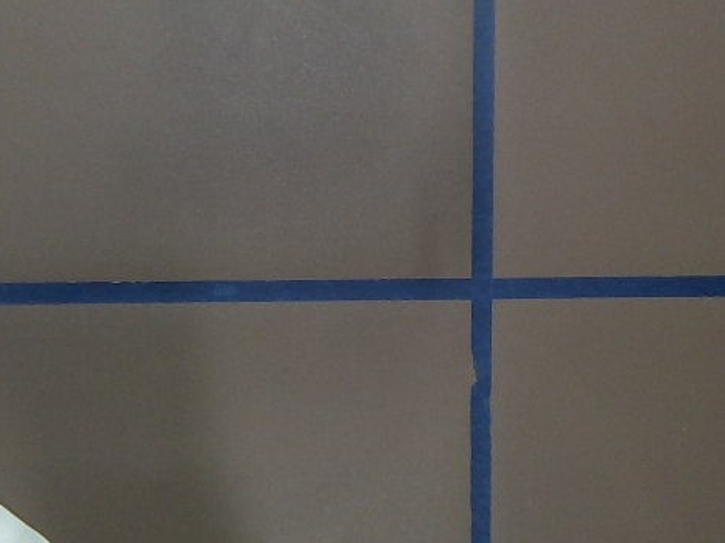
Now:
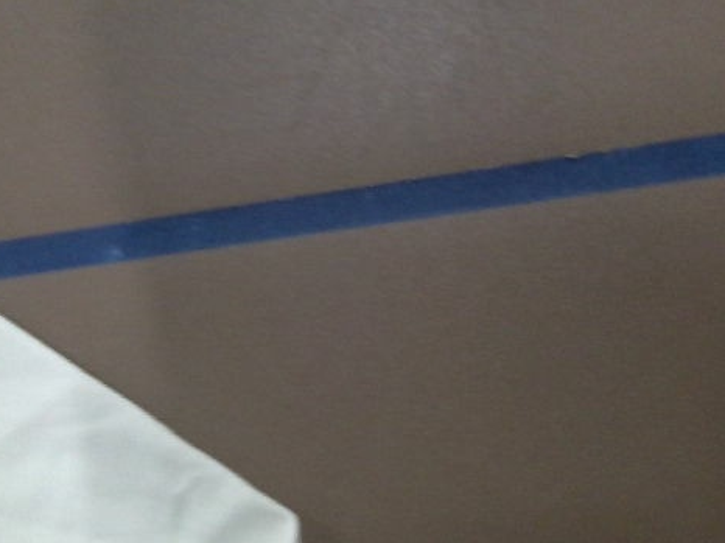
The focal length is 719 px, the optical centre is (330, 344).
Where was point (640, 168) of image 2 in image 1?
[148, 293]
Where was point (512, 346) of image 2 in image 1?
[73, 378]
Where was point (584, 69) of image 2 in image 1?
[124, 236]
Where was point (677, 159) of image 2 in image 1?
[168, 291]
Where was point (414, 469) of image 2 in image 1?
[14, 438]
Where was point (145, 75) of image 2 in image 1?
out of view
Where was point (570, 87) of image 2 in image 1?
[116, 245]
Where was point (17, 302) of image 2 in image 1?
out of view
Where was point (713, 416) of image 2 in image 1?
[172, 425]
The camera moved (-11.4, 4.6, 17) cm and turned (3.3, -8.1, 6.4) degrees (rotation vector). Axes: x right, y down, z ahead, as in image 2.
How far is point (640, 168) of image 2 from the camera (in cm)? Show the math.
Match in image 1: (148, 293)
Lens distortion: small
Without the rotation = (148, 293) rotated by (-3.3, 8.1, -6.4) degrees = (251, 350)
Disparity in x = 251 - 640 = -389 px
Pixels from centre = 251 - 330 = -79 px
Depth = (focal length * move right - pixels from centre * move ahead) / disparity = (719 * (-11.4) - (-79) * 17) / (-389) = (-8196.6 - (-1343)) / (-389) = -6853.6 / (-389) = 17.6 cm
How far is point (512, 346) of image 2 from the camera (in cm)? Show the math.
Match in image 1: (73, 378)
Lens distortion: small
Without the rotation = (73, 378) rotated by (-3.3, 8.1, -6.4) degrees = (189, 440)
Disparity in x = 189 - 512 = -323 px
Pixels from centre = 189 - 330 = -141 px
Depth = (focal length * move right - pixels from centre * move ahead) / disparity = (719 * (-11.4) - (-141) * 17) / (-323) = (-8196.6 - (-2397)) / (-323) = -5799.6 / (-323) = 18.0 cm
